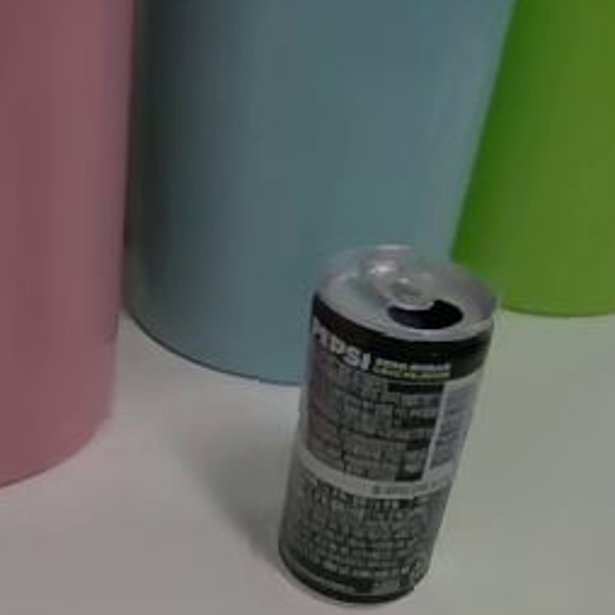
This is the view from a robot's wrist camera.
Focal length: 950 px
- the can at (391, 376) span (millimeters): 111
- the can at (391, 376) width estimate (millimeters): 49
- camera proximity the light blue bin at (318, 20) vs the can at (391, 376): can
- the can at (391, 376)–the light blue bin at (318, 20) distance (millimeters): 147
